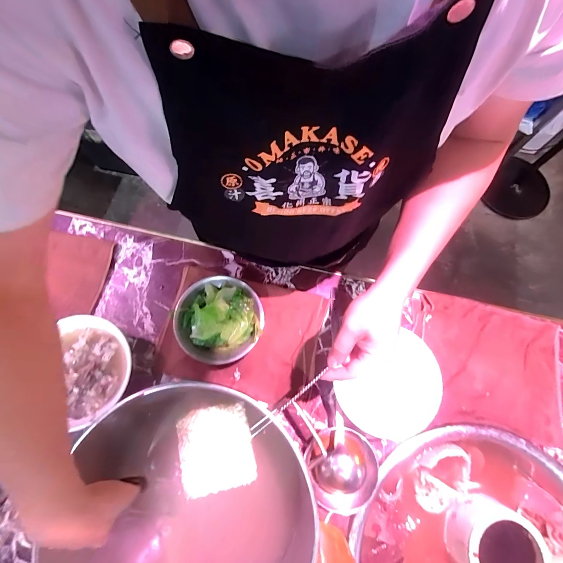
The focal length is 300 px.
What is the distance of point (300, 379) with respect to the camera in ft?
1.79

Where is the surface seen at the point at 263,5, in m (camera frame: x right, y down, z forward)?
(-0.010, -0.160, 0.178)

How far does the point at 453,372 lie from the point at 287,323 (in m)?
0.32

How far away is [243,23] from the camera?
185mm

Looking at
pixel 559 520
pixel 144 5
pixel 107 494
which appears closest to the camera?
pixel 144 5

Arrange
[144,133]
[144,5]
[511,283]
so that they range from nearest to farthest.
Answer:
[144,5] < [144,133] < [511,283]

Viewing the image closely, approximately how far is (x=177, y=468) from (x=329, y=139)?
592 millimetres

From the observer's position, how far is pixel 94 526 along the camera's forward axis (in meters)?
0.33

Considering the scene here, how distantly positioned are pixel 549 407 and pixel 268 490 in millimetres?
525

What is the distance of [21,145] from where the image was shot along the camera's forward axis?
0.649 ft

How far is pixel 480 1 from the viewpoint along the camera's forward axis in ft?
0.59

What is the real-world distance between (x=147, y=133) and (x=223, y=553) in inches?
24.50

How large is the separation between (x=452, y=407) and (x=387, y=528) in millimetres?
237

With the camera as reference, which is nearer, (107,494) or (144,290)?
(107,494)

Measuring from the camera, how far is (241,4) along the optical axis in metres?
0.18

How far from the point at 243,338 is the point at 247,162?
0.34m

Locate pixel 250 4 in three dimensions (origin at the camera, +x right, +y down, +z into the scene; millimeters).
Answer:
(-18, -160, 176)

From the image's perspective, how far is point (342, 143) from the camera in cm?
26.9

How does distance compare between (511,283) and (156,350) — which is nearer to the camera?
(156,350)

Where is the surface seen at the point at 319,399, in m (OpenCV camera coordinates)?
(0.067, 0.211, 0.545)

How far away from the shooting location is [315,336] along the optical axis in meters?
0.57

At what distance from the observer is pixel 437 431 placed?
52.5 centimetres

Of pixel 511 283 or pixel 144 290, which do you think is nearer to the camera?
pixel 144 290
